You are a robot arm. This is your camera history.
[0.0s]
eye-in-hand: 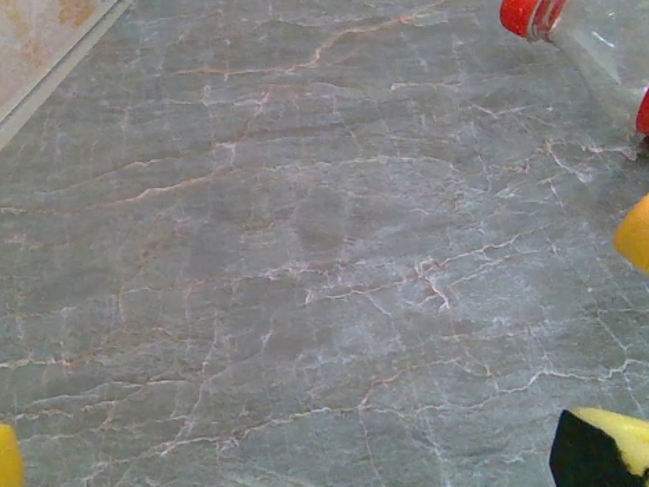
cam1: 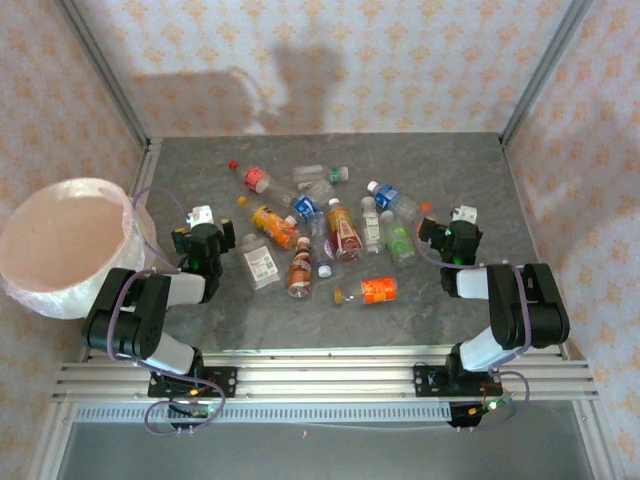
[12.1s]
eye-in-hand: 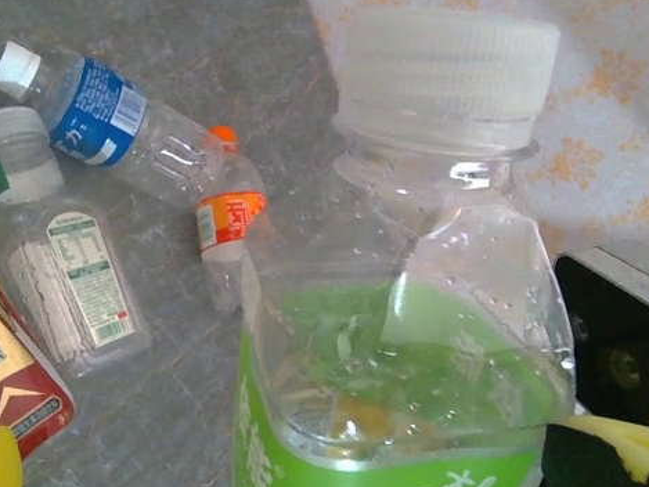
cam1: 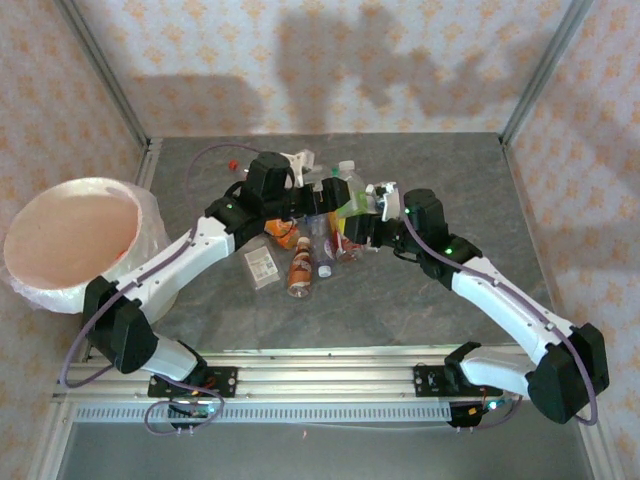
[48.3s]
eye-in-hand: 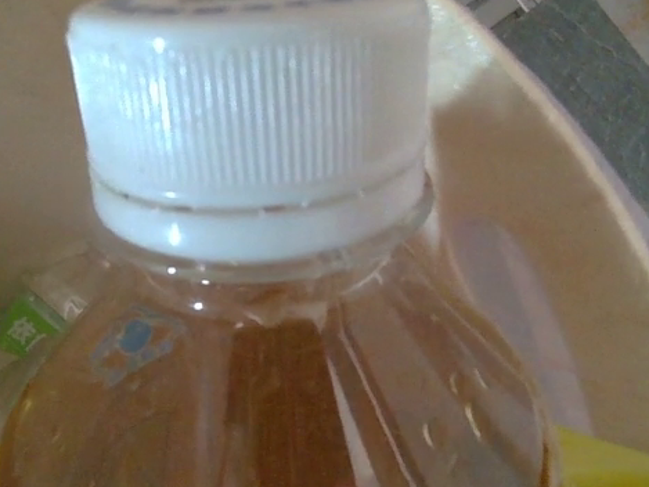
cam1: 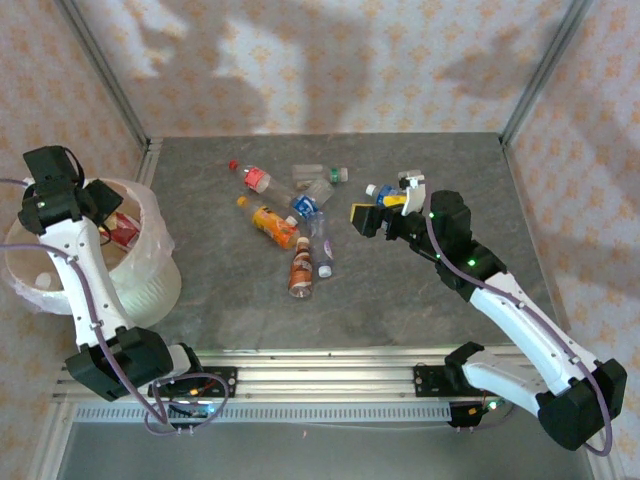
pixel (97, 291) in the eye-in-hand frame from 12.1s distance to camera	0.30m
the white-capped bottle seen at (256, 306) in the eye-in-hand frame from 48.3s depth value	0.06m
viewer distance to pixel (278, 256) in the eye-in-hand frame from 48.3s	0.06m
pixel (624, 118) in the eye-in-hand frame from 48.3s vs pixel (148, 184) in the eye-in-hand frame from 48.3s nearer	pixel (148, 184) in the eye-in-hand frame from 48.3s
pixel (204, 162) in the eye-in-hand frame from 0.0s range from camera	0.25m
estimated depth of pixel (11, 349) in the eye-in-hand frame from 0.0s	0.19m
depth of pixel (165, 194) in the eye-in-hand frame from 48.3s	0.06m
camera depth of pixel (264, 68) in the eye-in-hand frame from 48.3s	0.05m
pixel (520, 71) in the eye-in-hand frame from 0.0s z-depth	0.28m
